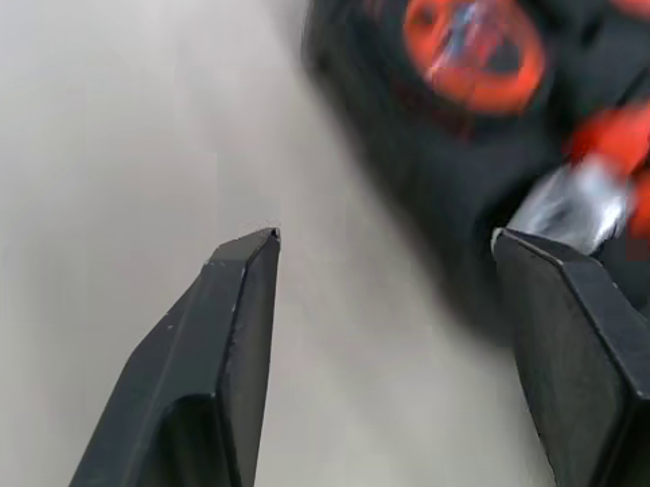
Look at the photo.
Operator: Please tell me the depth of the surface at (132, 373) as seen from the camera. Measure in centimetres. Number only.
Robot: 6.6
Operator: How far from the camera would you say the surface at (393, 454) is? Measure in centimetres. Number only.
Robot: 13.5
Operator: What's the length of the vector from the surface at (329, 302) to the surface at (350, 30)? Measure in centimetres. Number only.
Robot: 8.1
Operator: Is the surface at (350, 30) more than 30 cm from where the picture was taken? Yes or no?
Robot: no
